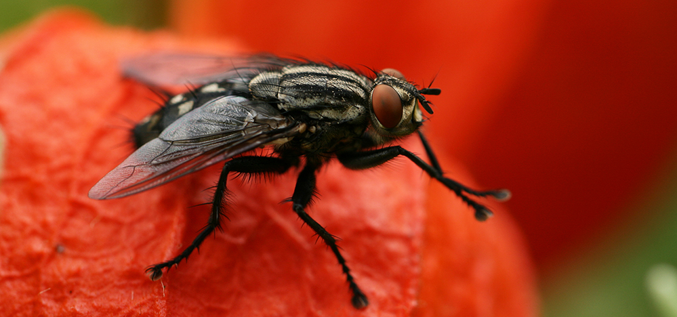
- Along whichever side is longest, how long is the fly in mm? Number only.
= 14
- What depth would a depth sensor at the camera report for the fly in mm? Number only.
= 27
